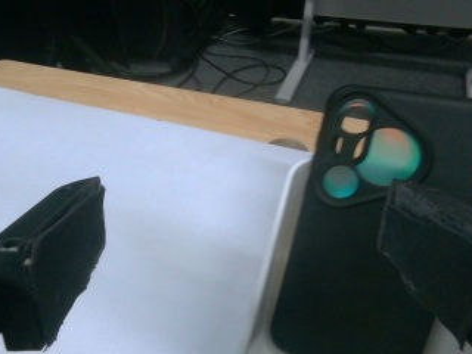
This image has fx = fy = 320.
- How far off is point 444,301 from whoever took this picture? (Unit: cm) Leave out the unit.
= 7.5
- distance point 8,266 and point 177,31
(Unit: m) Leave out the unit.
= 1.622
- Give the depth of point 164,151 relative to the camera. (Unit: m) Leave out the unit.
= 0.344
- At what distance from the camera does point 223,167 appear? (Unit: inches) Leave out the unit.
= 12.8
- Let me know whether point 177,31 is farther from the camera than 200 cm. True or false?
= False
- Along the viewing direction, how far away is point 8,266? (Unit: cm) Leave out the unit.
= 5.6
